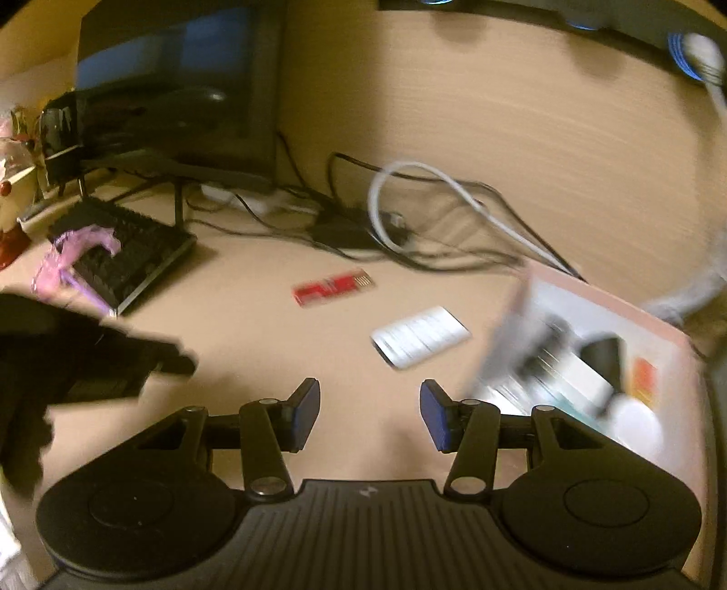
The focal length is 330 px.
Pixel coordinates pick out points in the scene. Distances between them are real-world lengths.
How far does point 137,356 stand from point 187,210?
0.43 m

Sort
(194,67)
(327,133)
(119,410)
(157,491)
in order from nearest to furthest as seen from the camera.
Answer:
(157,491), (119,410), (194,67), (327,133)

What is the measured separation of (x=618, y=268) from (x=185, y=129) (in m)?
0.55

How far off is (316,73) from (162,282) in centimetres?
33.5

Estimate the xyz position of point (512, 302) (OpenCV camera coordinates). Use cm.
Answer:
(11.6, -0.1, 26.2)

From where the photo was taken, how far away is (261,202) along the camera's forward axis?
1.543ft

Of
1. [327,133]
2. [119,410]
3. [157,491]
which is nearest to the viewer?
[157,491]

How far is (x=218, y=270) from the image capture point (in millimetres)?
374

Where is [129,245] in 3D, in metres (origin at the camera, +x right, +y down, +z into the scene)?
(-0.301, -0.074, 0.342)

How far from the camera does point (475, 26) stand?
0.26 m

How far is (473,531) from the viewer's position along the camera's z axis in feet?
0.14

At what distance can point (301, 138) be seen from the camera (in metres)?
0.45

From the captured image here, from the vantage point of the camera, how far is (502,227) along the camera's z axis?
0.36m

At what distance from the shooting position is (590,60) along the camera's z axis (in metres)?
0.22

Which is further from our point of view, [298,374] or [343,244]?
[343,244]

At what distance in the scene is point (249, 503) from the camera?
0.170ft

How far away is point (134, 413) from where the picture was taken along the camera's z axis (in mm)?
221

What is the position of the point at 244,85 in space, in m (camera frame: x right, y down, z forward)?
(-0.129, -0.224, 0.278)

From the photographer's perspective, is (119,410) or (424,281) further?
(424,281)

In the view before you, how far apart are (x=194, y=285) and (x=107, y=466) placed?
34.0 centimetres

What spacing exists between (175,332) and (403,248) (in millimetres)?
266

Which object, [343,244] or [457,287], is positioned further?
[343,244]

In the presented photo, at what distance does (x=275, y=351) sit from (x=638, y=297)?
0.41m
